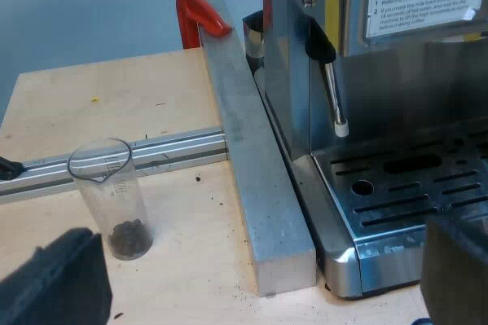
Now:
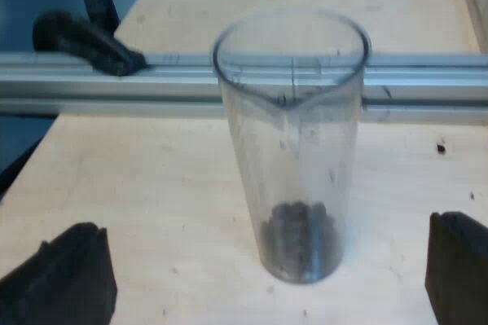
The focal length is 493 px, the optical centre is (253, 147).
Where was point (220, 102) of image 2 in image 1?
[73, 181]
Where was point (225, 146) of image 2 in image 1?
[83, 204]
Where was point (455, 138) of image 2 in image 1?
[205, 171]
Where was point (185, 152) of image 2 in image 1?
[60, 213]
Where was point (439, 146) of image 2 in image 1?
[197, 177]
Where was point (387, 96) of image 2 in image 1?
[166, 158]
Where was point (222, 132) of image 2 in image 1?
[78, 196]
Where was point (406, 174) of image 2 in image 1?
[182, 195]
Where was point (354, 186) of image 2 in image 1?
[157, 208]
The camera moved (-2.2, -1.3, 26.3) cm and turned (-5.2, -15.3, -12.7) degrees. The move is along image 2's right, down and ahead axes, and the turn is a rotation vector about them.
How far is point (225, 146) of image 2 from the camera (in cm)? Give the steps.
In image 1: (83, 204)
Lens distortion: small
Without the rotation = (83, 204) rotated by (5.2, 15.3, 12.7) degrees = (217, 135)
Shift in y = 135 - 146 = -11 px
Pixels from centre = 135 - 147 = -12 px
Depth = (focal length * move down - pixels from centre * move ahead) / shift = (493 * (-1.3) - (-12) * 26.3) / (-11) = (-640.9 - (-315.6)) / (-11) = -325.3 / (-11) = 29.6 cm
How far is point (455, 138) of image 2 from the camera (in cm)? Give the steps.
In image 1: (205, 171)
Lens distortion: small
Without the rotation = (205, 171) rotated by (5.2, 15.3, 12.7) degrees = (337, 130)
Shift in x = 337 - 455 = -118 px
Pixels from centre = 337 - 253 = 84 px
Depth = (focal length * move right - pixels from centre * move ahead) / shift = (493 * (-2.2) - 84 * 26.3) / (-118) = (-1084.6 - 2209.2) / (-118) = -3293.8 / (-118) = 27.9 cm
